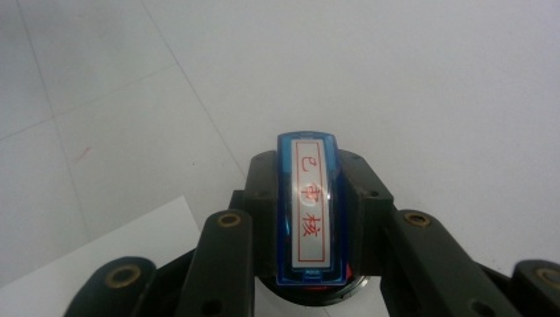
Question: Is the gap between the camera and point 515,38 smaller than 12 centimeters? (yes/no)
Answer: no

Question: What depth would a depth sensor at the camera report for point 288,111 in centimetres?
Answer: 19.4

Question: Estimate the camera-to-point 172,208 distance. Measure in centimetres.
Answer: 16.6

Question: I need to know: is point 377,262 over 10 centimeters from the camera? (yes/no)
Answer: no

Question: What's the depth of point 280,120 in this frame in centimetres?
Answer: 19.1

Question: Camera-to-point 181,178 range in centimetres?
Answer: 17.4

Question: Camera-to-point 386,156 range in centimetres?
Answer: 17.7

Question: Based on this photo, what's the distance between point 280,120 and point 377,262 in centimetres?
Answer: 12.8

